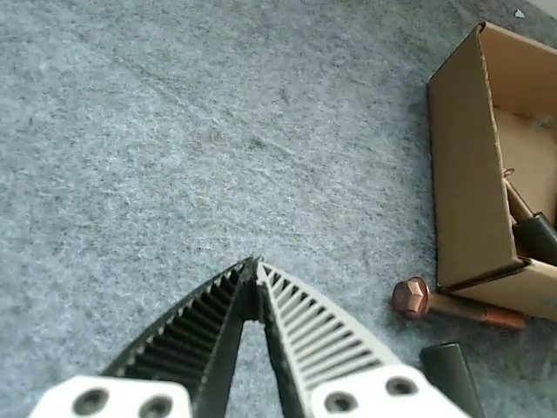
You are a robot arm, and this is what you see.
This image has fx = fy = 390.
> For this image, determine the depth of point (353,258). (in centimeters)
19.6 cm
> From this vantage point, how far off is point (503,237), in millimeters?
168 mm
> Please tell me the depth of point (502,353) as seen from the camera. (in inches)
7.7 in
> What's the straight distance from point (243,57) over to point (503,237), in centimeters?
16.8 cm
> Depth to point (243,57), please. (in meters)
0.233 m
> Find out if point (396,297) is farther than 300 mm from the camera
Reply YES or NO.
NO
